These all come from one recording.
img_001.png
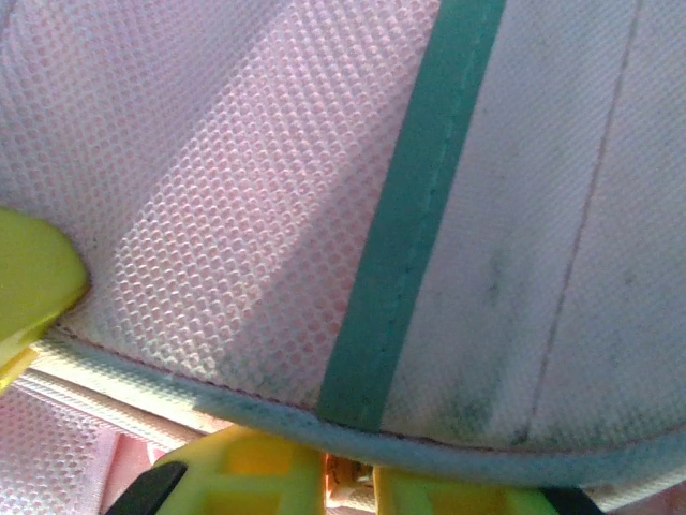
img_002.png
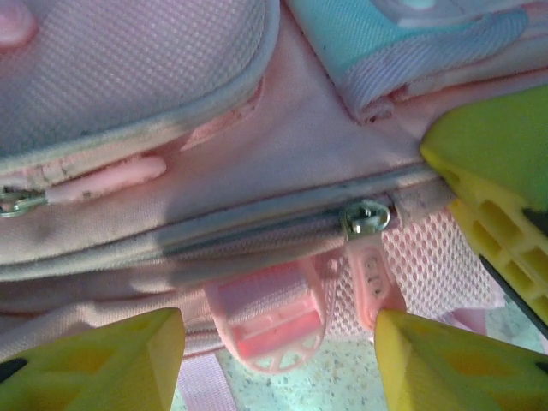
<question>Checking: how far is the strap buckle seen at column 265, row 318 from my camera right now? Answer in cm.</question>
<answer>about 9.9 cm</answer>
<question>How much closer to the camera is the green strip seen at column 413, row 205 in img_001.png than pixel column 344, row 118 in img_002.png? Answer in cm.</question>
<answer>3.1 cm</answer>
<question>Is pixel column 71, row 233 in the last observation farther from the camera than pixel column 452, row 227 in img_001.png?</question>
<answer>yes</answer>
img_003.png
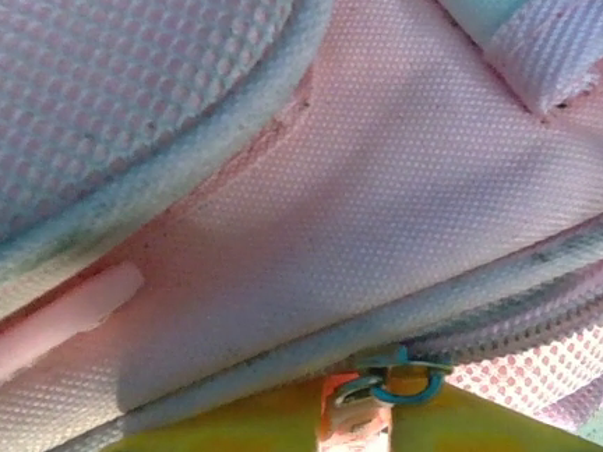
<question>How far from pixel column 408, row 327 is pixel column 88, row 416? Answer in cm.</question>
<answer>about 4.4 cm</answer>
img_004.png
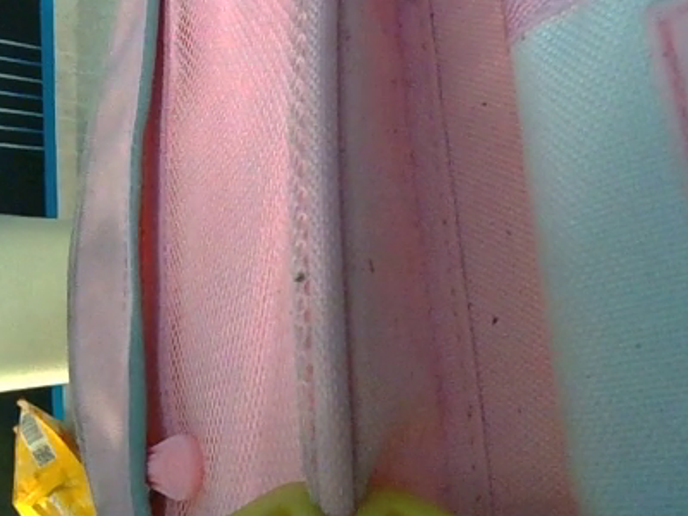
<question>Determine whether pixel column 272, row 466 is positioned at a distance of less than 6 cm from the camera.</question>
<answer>no</answer>
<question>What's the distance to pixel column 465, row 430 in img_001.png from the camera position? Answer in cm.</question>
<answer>about 6.7 cm</answer>
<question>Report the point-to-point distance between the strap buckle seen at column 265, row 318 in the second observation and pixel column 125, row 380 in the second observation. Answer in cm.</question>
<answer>about 4.6 cm</answer>
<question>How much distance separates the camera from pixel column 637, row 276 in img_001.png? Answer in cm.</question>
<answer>about 7.2 cm</answer>
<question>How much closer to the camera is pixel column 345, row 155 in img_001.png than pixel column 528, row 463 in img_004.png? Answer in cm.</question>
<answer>2.1 cm</answer>
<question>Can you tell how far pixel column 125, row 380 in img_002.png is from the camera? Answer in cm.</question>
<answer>about 6.1 cm</answer>
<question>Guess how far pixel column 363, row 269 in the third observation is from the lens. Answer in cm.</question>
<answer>about 7.1 cm</answer>
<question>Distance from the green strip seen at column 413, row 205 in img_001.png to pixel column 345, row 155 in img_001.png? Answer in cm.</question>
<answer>about 1.6 cm</answer>
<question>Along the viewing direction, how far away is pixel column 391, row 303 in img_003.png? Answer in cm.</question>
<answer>about 7.3 cm</answer>
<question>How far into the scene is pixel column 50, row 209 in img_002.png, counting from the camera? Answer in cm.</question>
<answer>about 9.6 cm</answer>
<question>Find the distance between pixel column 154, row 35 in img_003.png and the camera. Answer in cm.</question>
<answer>about 6.3 cm</answer>
